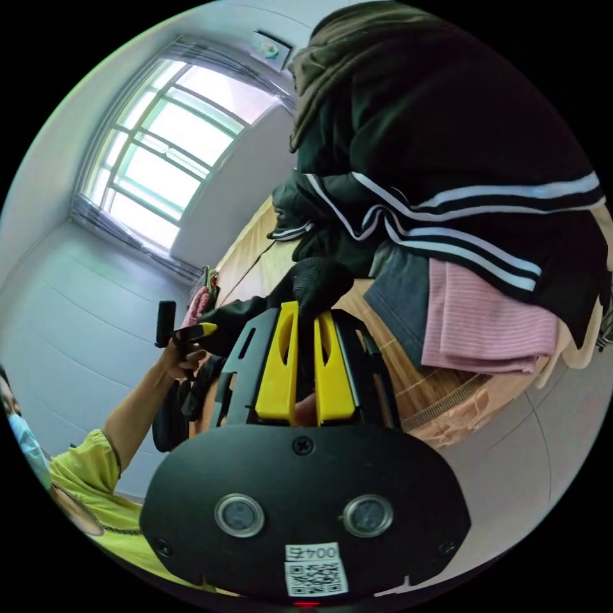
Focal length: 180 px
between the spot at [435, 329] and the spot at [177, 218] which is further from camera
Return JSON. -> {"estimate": "spot at [177, 218]"}
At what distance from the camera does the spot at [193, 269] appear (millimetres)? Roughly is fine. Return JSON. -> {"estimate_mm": 2120}
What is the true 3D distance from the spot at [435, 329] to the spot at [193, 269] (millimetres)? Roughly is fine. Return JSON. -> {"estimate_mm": 2672}
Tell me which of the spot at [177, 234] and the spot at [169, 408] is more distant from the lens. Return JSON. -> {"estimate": "spot at [177, 234]"}
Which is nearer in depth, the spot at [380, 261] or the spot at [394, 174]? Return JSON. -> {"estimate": "spot at [394, 174]"}
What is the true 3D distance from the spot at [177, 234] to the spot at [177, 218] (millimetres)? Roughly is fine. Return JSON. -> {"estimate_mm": 198}
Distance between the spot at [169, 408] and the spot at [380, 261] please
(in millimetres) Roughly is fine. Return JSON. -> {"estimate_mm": 1056}
